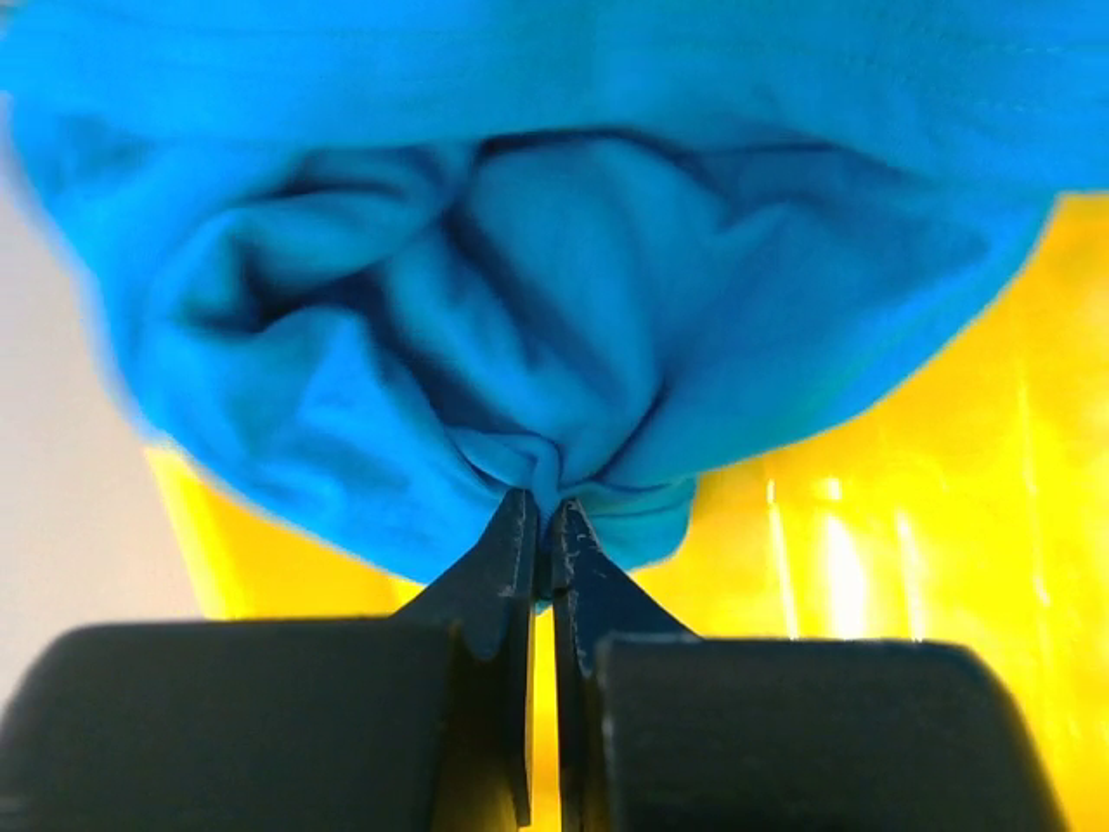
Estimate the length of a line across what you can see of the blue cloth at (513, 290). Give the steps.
True span ≈ 16.6 cm
Opposite edges: (96, 290), (998, 290)
Apparent span = 998 - 96 = 902 px
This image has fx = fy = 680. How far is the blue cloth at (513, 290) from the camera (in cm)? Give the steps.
Distance from the camera = focal length × true span / apparent span = 680 × 16.6 / 902 = 12.5 cm
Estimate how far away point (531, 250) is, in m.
0.131
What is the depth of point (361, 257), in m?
0.128
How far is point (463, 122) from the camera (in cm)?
11.5
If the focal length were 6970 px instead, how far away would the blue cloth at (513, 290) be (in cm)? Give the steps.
Distance from the camera = focal length × true span / apparent span = 6970 × 16.6 / 902 = 128.3 cm
